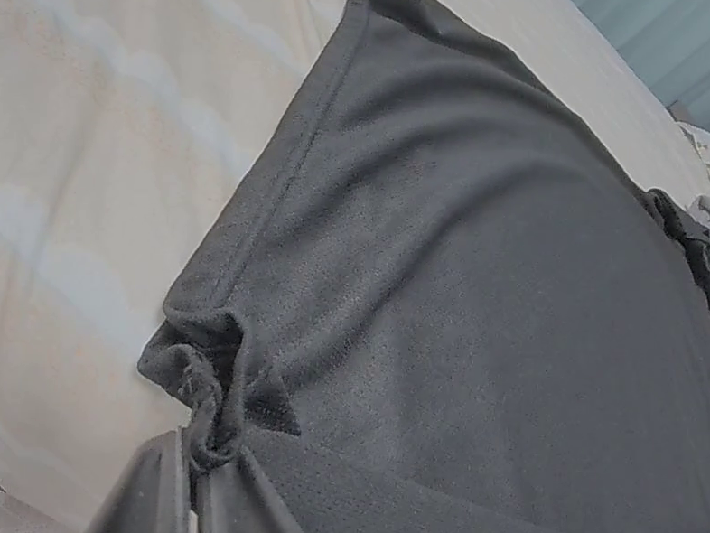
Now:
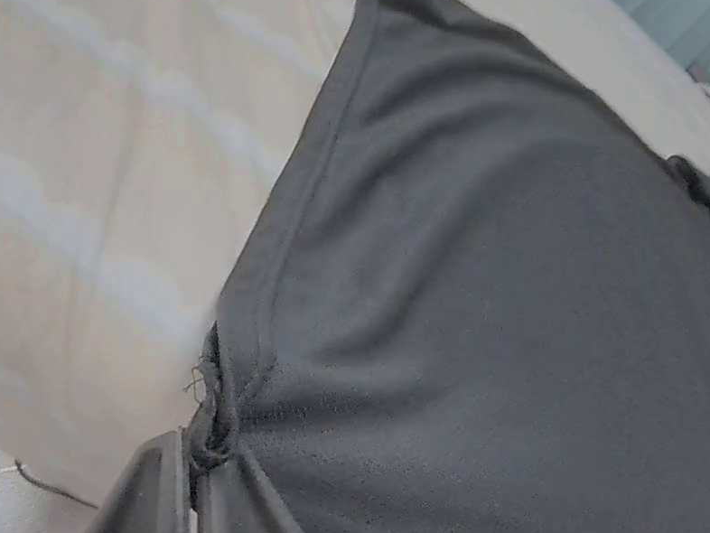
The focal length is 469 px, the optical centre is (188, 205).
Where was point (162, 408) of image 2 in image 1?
[97, 413]
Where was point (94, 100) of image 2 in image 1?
[55, 75]
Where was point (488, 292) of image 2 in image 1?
[461, 314]
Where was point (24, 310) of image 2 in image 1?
out of view
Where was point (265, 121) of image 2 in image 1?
[238, 114]
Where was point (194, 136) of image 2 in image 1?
[160, 123]
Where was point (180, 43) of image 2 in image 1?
[155, 24]
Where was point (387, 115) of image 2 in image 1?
[370, 120]
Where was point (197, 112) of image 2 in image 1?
[166, 97]
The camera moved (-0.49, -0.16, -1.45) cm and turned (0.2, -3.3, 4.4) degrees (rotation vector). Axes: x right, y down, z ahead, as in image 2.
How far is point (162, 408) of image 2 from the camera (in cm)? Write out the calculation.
Match in image 1: (97, 413)
Lens distortion: too large to triangulate
Depth ≈ 14.6 cm
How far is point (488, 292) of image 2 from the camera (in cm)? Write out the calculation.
Match in image 1: (461, 314)
Lens distortion: too large to triangulate
Depth ≈ 19.0 cm
